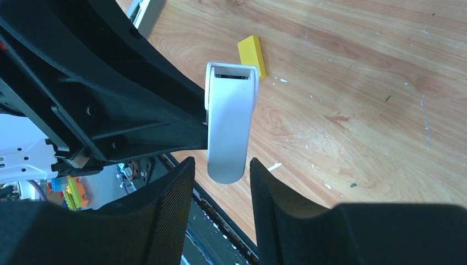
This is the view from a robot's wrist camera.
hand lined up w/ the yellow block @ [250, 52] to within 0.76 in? no
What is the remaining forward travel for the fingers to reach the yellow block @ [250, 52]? Around 17.3 cm forward.
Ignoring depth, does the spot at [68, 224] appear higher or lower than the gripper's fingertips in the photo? In the photo, the spot at [68, 224] appears lower than the gripper's fingertips.
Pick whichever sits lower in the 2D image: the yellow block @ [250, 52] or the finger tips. In the 2D image, the finger tips appear lower than the yellow block @ [250, 52].
